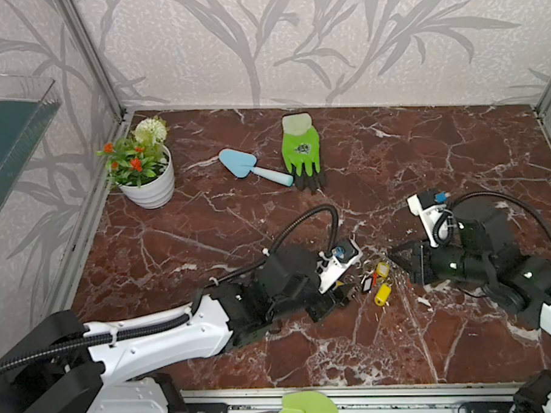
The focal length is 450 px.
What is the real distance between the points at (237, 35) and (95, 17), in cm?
32.8
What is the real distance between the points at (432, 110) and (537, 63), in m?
0.289
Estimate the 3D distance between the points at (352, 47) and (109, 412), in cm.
89.2
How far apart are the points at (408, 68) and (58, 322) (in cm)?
97.3
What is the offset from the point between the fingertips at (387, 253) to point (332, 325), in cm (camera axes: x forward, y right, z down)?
7.8, -9.2, 15.7
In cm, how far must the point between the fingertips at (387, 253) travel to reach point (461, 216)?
19.8
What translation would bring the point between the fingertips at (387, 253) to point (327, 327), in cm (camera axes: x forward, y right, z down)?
7.7, -10.3, 16.0
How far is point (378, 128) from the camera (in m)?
1.188
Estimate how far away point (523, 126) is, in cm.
119.5
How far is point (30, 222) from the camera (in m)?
0.907
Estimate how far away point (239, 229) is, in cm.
99.4
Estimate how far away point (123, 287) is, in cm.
91.2
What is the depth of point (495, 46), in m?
1.131
